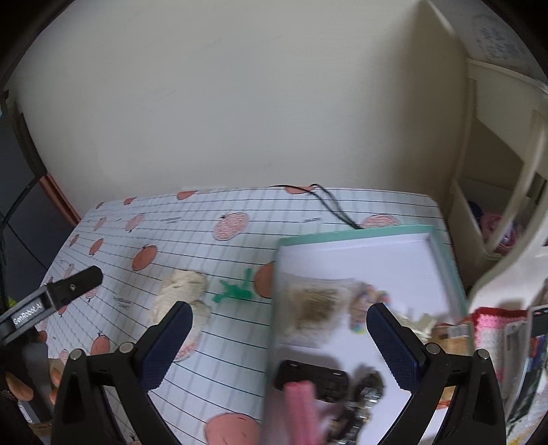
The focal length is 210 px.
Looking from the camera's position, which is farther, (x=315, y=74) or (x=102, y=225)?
(x=102, y=225)

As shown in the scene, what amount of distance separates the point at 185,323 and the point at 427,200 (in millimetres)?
410

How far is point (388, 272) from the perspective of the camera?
243 mm

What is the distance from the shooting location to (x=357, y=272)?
0.255 metres

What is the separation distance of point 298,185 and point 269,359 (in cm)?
38.8

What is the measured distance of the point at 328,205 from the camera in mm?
353

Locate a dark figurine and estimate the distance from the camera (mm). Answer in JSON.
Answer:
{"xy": [363, 401], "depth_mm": 135}

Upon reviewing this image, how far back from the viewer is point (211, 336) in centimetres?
24.2

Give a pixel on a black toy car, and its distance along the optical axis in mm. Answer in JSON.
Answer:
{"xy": [312, 378], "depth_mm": 165}

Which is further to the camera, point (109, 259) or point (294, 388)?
point (109, 259)

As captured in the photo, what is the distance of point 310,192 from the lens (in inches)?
15.05

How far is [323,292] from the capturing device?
0.730 feet

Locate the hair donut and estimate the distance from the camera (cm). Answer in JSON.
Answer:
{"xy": [182, 291], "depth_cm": 25.1}

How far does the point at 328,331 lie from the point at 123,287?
1.257ft

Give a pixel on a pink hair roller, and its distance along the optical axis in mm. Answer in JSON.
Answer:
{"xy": [303, 411], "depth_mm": 134}

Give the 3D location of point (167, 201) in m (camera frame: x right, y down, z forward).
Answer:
(-0.287, -0.103, 0.493)

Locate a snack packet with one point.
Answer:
(452, 337)

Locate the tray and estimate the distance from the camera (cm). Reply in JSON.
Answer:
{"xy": [356, 234], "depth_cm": 27.1}

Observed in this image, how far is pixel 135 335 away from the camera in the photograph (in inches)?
10.09

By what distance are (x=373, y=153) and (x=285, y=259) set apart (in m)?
0.289

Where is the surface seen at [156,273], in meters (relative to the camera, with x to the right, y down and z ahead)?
(-0.221, 0.059, 0.335)

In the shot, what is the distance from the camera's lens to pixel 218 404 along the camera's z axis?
181 mm

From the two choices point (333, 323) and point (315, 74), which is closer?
point (333, 323)
